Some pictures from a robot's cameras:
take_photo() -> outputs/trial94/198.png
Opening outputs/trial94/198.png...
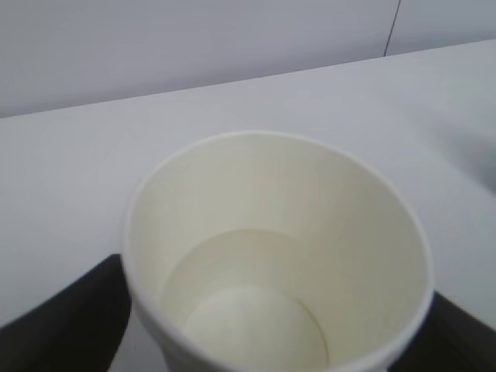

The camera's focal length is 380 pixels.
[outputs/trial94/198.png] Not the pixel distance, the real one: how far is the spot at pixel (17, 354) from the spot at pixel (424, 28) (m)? about 0.488 m
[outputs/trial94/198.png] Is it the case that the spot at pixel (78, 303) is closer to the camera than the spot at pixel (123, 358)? yes
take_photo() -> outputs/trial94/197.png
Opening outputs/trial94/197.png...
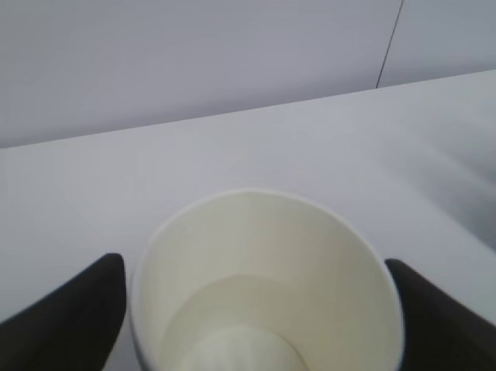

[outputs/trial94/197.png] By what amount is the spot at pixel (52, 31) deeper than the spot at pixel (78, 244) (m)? about 0.050 m
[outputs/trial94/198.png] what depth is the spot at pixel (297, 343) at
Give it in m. about 0.150 m
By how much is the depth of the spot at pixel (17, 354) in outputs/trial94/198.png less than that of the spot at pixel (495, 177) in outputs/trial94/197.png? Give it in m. 0.238 m
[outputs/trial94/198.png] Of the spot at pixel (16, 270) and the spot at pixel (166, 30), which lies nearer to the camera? the spot at pixel (16, 270)
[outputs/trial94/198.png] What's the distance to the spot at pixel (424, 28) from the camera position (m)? about 0.441 m
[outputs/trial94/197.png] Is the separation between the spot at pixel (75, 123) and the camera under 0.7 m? yes
